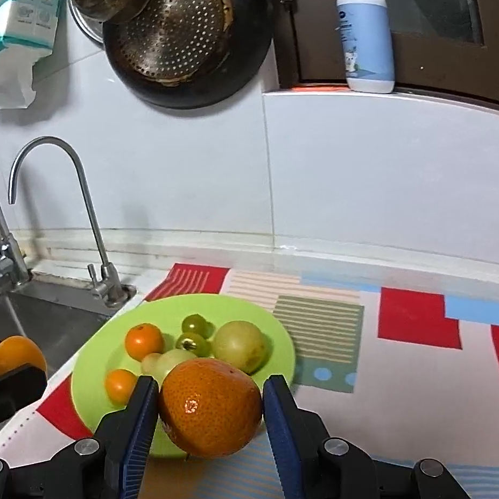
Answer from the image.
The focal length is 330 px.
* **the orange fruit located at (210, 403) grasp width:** 4 centimeters.
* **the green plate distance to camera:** 33 centimeters.
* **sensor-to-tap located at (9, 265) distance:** 55 centimeters.
